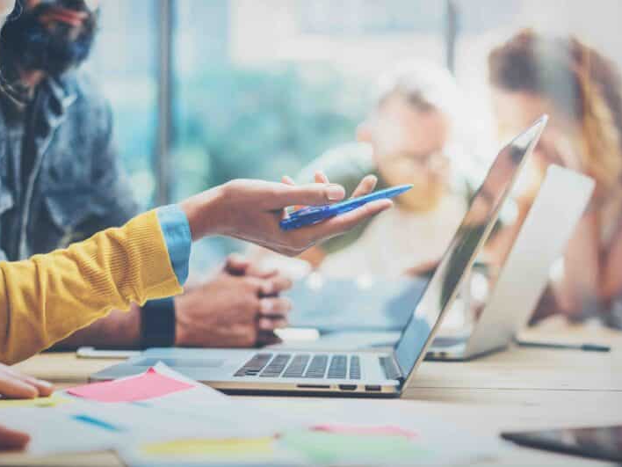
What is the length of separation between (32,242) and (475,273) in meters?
1.07

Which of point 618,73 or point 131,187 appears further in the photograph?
point 618,73

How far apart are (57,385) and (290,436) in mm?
400

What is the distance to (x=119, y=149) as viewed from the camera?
6.94 feet

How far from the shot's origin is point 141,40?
3.55 m

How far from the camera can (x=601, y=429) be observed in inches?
24.7

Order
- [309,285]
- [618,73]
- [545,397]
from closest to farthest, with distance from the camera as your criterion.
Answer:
[545,397], [309,285], [618,73]

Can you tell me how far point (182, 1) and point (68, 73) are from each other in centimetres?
195

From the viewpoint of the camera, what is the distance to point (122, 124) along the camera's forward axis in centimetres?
353

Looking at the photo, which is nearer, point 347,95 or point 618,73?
point 618,73

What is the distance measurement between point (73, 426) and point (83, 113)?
4.76 feet

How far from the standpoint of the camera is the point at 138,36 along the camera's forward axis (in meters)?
3.55

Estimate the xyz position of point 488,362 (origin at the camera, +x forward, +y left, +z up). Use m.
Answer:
(1.19, -0.27, -0.20)

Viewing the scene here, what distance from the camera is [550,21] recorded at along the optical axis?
2.93m

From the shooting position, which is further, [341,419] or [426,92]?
[426,92]

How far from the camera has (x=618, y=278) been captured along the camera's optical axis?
7.42 feet

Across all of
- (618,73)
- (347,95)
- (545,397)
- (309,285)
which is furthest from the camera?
(347,95)

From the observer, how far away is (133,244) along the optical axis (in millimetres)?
930

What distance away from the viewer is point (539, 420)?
71 cm

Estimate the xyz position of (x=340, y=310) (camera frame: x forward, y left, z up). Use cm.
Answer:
(179, -7, -18)

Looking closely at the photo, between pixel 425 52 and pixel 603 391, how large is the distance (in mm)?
2675

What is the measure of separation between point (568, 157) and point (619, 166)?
8.8 inches

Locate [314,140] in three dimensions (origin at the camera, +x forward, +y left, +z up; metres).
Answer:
(3.62, -0.02, 0.44)
